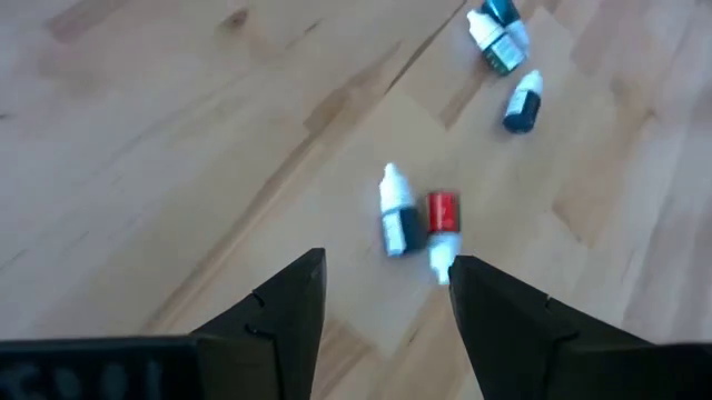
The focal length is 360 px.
the white cap @ x=396, y=196 left/right from fingers: right 1.0 cm
side offset from the jaws to the red label: right 3.7 cm
forward gap from the fingertips along the tool axis to the white cap @ x=396, y=196: 9.3 cm
end effector approach distance the red label: 9.7 cm
